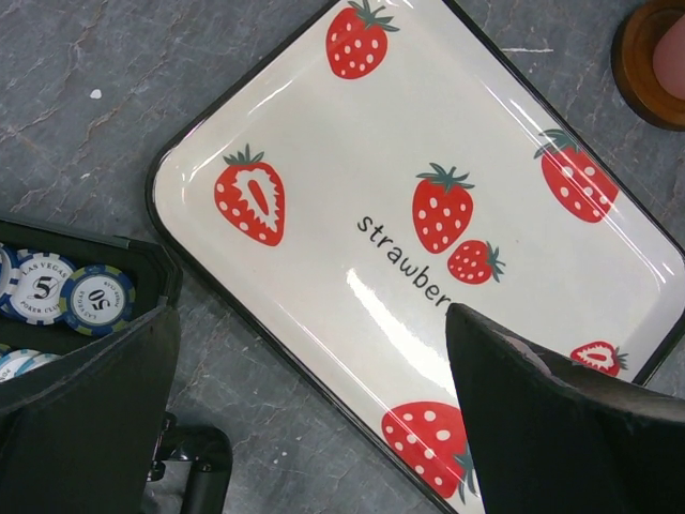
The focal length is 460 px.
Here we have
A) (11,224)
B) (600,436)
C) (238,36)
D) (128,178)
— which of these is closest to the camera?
(600,436)

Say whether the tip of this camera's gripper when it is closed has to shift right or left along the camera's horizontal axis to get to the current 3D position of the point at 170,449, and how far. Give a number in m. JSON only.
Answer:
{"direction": "left", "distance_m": 0.084}

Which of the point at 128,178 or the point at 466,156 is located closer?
the point at 128,178

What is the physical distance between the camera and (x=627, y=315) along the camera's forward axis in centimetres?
36.4

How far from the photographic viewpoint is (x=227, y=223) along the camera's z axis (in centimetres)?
30.2

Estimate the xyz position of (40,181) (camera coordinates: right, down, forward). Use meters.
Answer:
(-0.193, -0.048, 0.283)

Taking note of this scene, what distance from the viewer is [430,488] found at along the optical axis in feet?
1.016

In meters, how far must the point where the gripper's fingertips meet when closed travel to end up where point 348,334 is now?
0.170

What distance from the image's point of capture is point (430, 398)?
1.063ft

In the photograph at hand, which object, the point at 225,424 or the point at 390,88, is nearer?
the point at 225,424

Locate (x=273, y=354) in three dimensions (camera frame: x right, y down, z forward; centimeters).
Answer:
(-4.6, 6.5, 30.7)

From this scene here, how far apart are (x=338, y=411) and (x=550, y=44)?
0.327 meters

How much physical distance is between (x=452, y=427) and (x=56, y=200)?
304 mm

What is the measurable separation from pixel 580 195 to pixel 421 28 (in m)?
0.175

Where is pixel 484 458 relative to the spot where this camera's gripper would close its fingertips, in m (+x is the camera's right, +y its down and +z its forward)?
(0.046, 0.032, -0.031)

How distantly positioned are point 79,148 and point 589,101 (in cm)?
38.2

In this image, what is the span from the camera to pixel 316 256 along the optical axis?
0.315m

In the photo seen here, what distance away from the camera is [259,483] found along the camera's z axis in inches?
11.68

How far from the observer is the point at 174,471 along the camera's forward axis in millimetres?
284

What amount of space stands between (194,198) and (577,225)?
0.930ft

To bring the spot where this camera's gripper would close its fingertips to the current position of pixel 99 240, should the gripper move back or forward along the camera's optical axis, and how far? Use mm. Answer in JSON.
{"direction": "forward", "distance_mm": 92}

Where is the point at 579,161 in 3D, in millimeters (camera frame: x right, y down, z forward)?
(179, -73, 360)

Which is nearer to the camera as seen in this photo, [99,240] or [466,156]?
[99,240]

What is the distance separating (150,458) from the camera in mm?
120

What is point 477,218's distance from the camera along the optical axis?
0.344m

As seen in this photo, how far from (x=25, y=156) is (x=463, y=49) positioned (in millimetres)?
313

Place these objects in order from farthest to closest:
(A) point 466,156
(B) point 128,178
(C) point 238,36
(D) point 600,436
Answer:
(A) point 466,156 > (C) point 238,36 > (B) point 128,178 > (D) point 600,436
